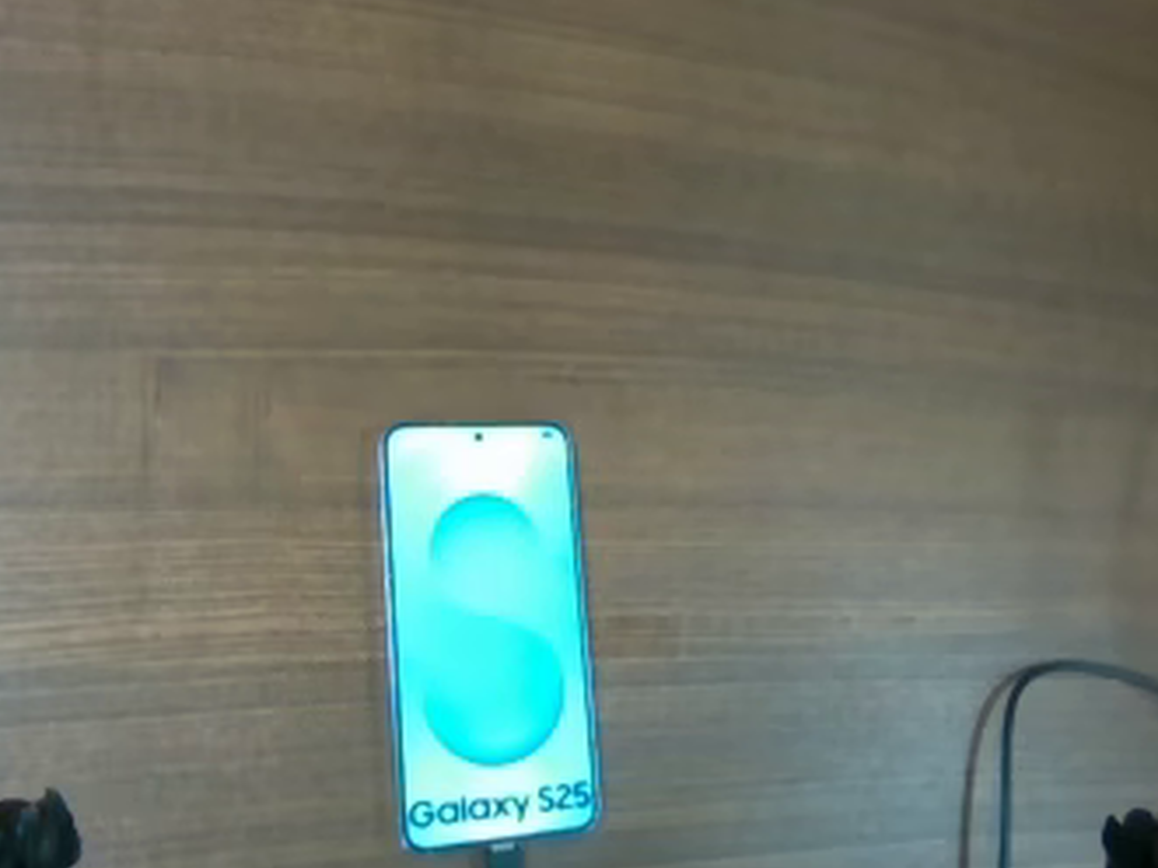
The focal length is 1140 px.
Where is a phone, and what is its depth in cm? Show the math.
Position in the image: (495, 757)
Opposite edges: (474, 424), (500, 840)
Span in the image = sqrt((500 - 474)^2 + (840 - 424)^2) = 417 px
Actual span: about 14.4 cm
Distance = focal length * actual span / span in the image = 1140 * 14.4 / 417 = 39.4 cm
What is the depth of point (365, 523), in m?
0.394
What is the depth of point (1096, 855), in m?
0.482
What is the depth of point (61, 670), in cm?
35.1
